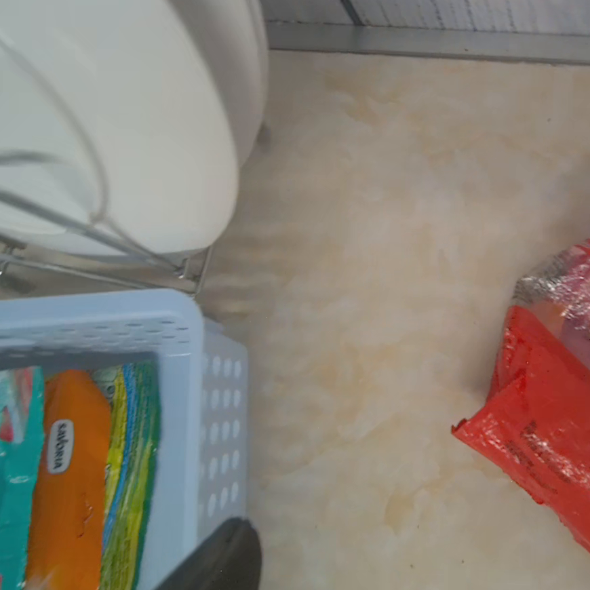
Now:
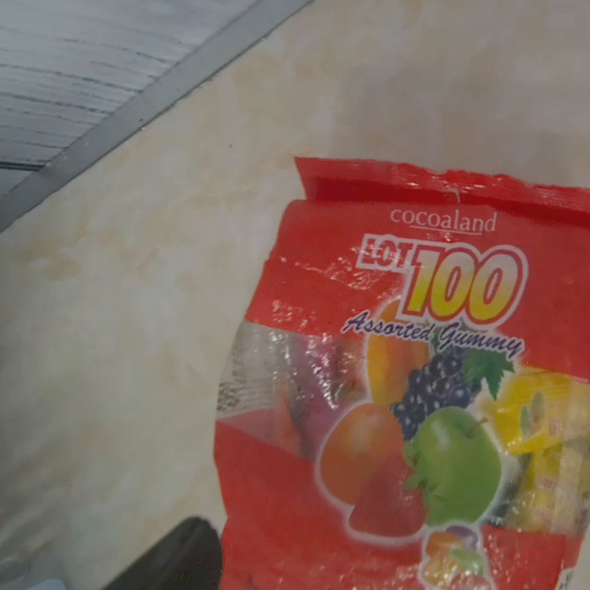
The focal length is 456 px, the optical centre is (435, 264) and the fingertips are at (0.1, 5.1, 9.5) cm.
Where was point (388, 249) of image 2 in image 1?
out of view
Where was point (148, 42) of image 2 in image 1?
[522, 8]
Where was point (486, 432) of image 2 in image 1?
out of view
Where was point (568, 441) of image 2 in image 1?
out of view
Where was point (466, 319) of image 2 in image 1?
out of view
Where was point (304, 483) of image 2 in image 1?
out of view
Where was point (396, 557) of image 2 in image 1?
out of view
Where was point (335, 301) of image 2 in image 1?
out of view
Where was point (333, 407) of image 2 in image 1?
out of view
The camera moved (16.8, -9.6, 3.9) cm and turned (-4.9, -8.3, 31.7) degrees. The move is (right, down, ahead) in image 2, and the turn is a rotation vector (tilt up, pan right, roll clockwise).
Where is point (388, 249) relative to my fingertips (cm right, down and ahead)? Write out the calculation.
Same point in image 1: out of view, so can't triangulate
Depth by eye ~ 17.8 cm
Right of the camera = (x - centre x) * depth / focal length = (388 - 435) * 17.8 / 456 = -1.8 cm
Down from the camera = (y - centre y) * depth / focal length = (249 - 264) * 17.8 / 456 = -0.6 cm
Offset = (right, down, depth) - fingertips = (-1.8, -0.6, 17.8) - (0.1, 5.1, 9.5) = (-1.9, -5.7, 8.3) cm
Is that point where the fingertips would close? no
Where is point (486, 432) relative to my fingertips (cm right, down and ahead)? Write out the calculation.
Same point in image 1: out of view, so can't triangulate
Depth by eye ~ 15.7 cm
Right of the camera ~ 1.8 cm
Down from the camera ~ 5.4 cm
Offset = (right, down, depth) - fingertips = (1.8, 5.4, 15.7) - (0.1, 5.1, 9.5) = (1.7, 0.3, 6.2) cm
Is that point where the fingertips would close? no
